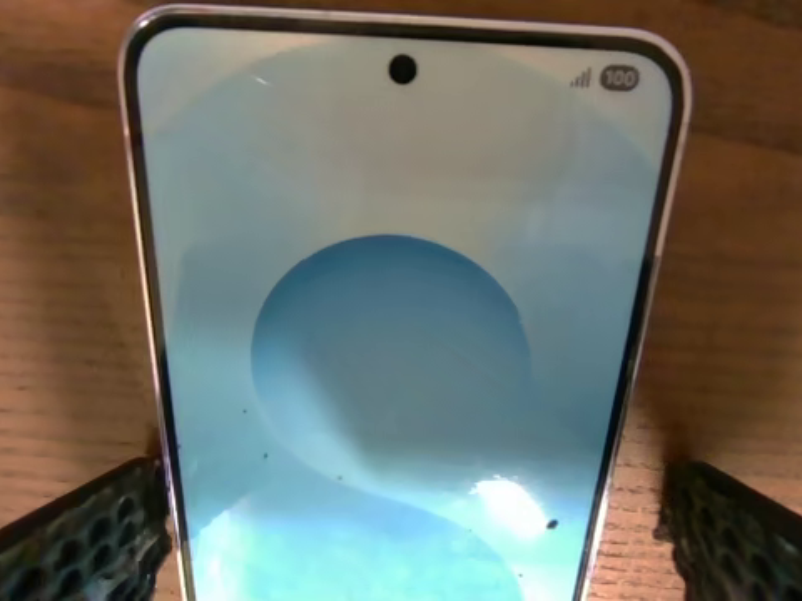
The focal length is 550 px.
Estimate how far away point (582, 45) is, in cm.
6.7
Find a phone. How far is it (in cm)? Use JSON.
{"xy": [401, 169], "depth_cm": 7.2}
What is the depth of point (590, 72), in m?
0.068
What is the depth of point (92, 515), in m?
0.078
